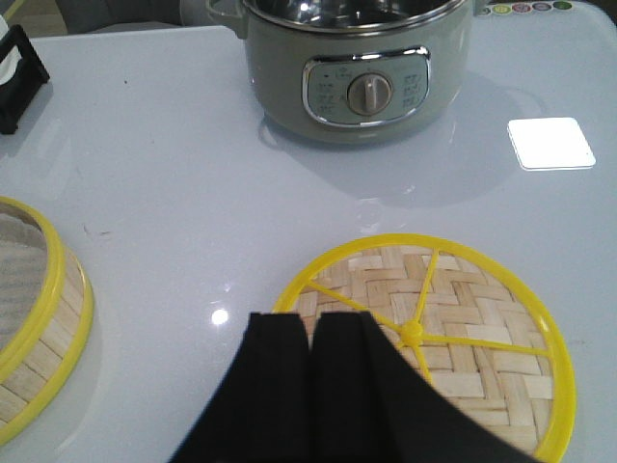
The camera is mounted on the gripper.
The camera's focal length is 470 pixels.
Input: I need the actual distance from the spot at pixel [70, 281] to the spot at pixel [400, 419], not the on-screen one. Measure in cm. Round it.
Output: 38 centimetres
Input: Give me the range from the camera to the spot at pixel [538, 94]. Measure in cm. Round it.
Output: 58 centimetres
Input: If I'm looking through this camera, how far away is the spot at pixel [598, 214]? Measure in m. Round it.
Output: 0.45 metres
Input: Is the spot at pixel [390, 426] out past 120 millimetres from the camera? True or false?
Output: false
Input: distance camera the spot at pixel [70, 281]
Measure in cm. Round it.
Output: 39 centimetres
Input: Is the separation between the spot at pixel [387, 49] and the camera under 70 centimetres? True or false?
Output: true
